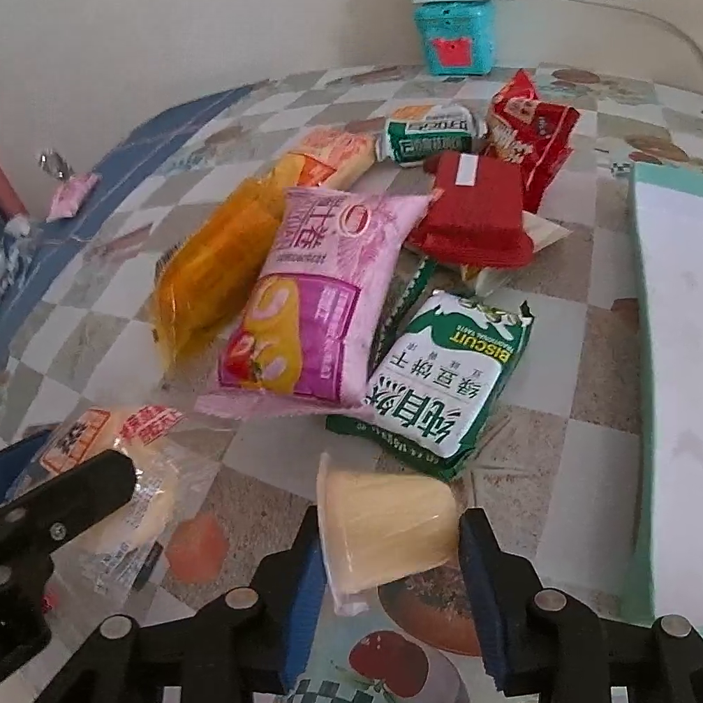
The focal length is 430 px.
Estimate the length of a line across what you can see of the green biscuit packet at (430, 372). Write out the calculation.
Real size ≈ 6.5 cm
Edge pixels: (391, 453), (467, 299)
Size in pixels = sqrt((467 - 391)^2 + (453 - 299)^2) = 172 px
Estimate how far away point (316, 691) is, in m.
0.12
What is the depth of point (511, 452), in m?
0.16
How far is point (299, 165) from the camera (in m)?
0.24
